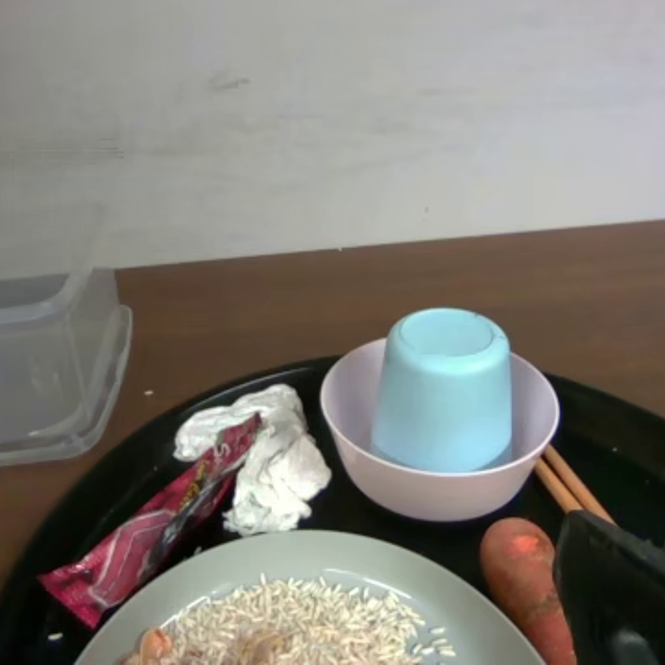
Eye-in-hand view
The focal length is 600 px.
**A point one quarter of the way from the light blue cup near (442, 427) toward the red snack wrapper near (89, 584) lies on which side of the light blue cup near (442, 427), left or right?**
Left

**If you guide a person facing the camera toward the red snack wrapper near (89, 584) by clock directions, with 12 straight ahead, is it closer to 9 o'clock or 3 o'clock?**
3 o'clock

